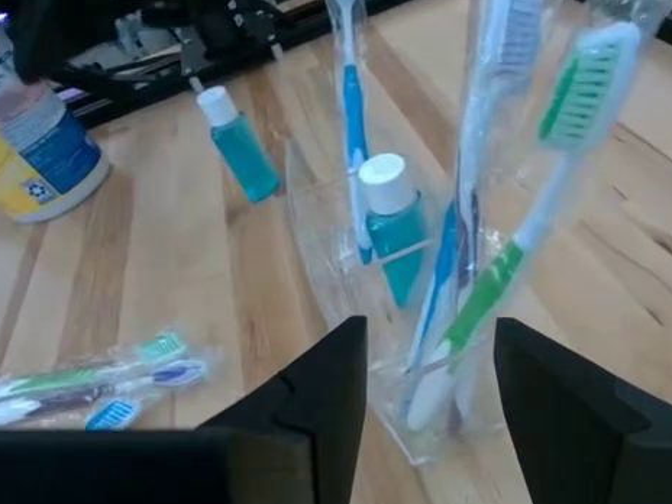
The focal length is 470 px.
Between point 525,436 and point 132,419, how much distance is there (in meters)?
0.26

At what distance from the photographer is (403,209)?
0.23 meters

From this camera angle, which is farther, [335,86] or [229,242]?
[335,86]

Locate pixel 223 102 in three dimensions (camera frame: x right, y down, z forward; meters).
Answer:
(-0.080, -0.108, 0.347)

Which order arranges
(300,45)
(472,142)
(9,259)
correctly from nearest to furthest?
(472,142), (9,259), (300,45)

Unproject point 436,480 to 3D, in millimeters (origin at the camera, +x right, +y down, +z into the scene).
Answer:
(47, 106, 212)

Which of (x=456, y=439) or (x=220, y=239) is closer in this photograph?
(x=456, y=439)

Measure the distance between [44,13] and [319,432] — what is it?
0.897 ft

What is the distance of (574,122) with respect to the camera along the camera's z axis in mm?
110

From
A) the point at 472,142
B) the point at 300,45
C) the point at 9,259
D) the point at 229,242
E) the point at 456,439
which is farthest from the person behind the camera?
the point at 300,45

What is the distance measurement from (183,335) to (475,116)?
0.25 m

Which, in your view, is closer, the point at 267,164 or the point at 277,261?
the point at 277,261

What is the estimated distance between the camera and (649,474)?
0.160 ft

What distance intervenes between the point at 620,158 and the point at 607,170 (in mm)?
15

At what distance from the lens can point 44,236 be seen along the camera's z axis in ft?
1.54

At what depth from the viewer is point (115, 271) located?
399mm

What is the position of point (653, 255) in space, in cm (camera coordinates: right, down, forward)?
(18.1, 0.2, 24.8)

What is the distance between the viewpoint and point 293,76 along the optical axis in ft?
1.79

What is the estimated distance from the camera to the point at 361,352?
0.293 feet

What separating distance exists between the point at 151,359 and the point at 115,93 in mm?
417

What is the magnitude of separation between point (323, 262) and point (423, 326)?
12.9 centimetres

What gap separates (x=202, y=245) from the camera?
385 mm

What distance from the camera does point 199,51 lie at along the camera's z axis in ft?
2.00
